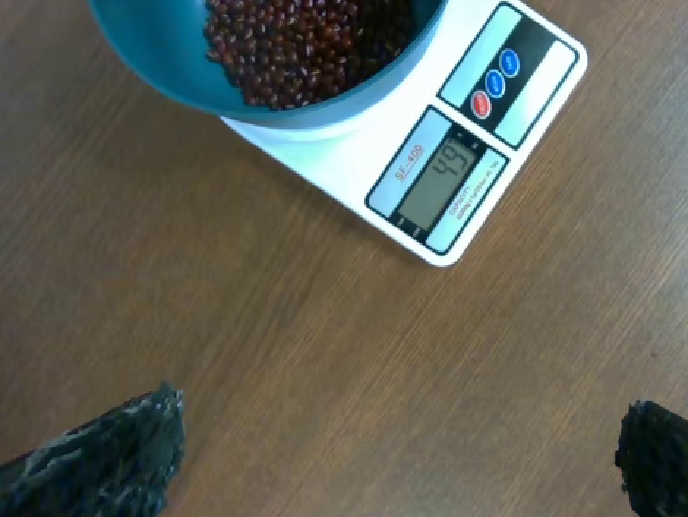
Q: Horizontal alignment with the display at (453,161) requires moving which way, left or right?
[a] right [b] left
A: a
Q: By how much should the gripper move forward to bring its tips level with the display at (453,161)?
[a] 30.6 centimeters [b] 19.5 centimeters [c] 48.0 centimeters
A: b
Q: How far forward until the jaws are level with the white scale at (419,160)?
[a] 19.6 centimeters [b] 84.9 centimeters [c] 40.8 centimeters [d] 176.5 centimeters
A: a
